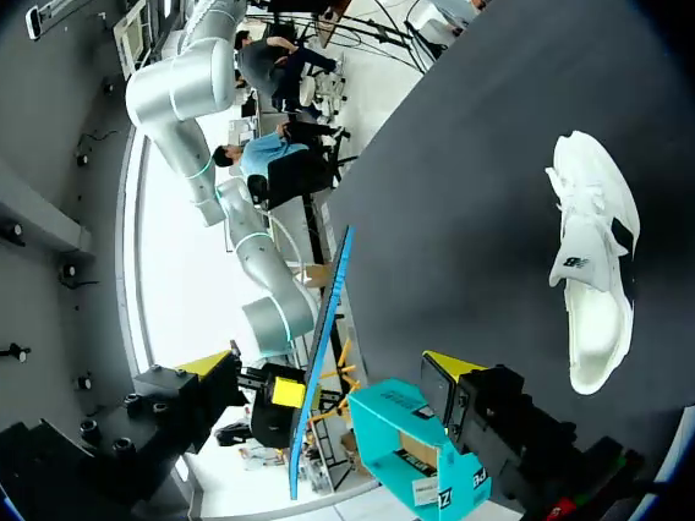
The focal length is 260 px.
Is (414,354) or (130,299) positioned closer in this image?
(414,354)

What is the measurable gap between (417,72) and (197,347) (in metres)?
3.436

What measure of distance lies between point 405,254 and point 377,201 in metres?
0.179

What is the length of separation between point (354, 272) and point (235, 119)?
3.646 meters

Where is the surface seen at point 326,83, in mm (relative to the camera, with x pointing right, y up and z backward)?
(-220, 2119, -2571)

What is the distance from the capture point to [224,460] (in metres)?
2.368

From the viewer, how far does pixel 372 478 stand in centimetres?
247.9

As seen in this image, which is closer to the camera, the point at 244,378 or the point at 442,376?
the point at 442,376

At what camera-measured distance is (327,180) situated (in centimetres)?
226.4

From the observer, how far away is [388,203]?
64.7 centimetres

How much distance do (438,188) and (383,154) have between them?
217 mm

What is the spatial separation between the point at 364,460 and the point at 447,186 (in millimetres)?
805

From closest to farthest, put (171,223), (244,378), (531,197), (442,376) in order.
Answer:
1. (442,376)
2. (244,378)
3. (531,197)
4. (171,223)

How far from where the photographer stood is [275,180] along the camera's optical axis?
1.848 meters

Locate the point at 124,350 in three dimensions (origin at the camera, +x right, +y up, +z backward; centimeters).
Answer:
(-250.1, -104.2, -197.4)

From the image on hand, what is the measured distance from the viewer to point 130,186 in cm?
233.0

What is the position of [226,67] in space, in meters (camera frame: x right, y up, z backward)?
(-0.173, 0.288, -0.274)

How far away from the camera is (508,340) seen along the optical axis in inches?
14.39

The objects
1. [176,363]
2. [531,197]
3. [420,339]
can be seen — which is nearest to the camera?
[531,197]

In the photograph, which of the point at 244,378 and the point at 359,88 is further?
the point at 359,88

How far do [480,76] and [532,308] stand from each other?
39.0cm

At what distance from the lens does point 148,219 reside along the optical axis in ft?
8.604

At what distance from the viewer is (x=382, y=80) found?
1663mm
